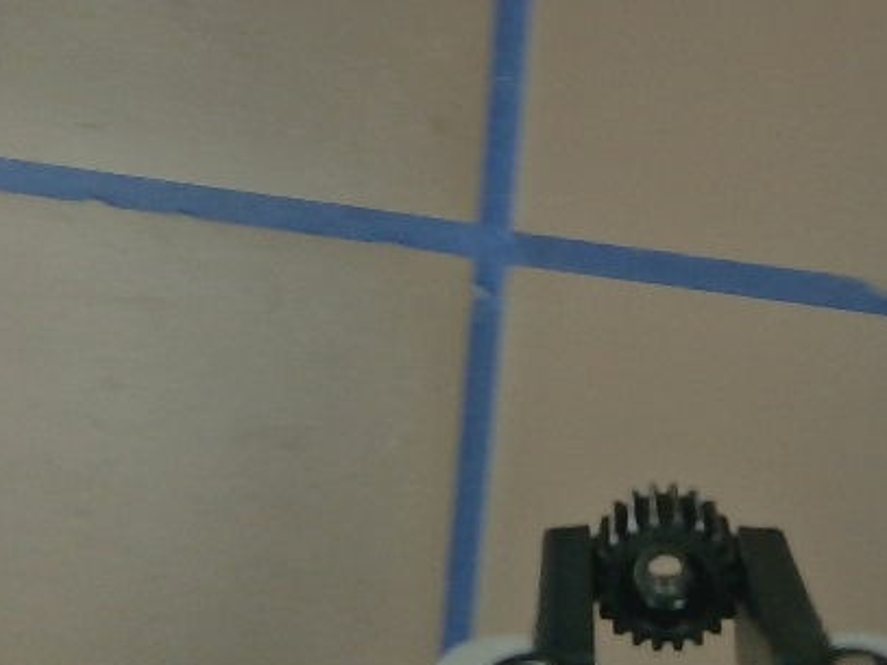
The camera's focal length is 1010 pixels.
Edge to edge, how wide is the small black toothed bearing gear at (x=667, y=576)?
2.0 cm
